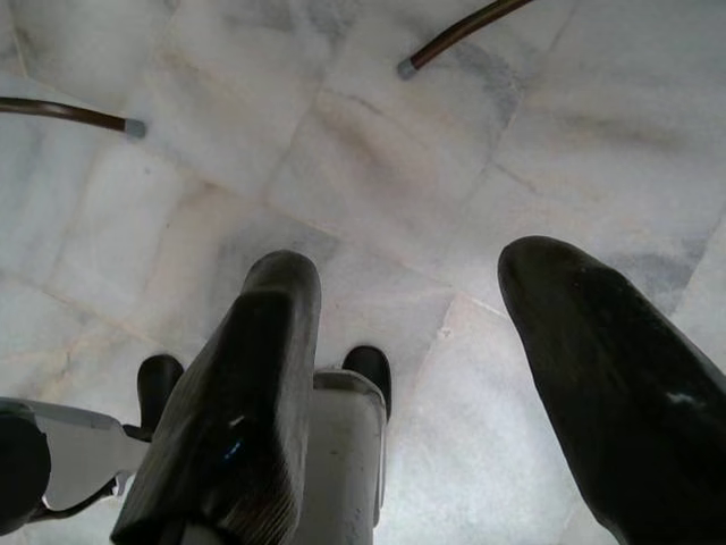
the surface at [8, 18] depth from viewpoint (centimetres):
76
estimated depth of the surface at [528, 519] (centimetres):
61
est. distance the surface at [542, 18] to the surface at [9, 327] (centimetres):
94
